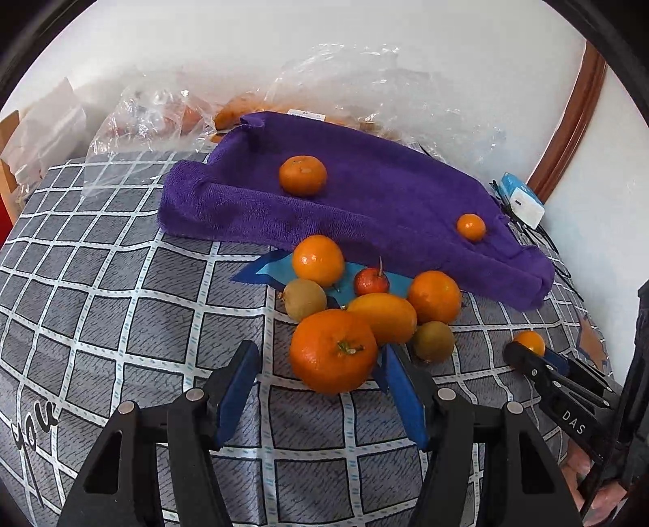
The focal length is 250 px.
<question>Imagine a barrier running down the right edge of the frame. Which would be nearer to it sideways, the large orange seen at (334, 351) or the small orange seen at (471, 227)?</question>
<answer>the small orange</answer>
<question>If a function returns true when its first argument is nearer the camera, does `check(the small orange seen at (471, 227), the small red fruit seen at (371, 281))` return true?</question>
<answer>no</answer>
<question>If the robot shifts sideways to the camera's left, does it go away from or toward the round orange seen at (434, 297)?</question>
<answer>away from</answer>
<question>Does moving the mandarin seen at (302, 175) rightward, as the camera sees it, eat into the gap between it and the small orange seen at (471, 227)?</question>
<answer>yes</answer>
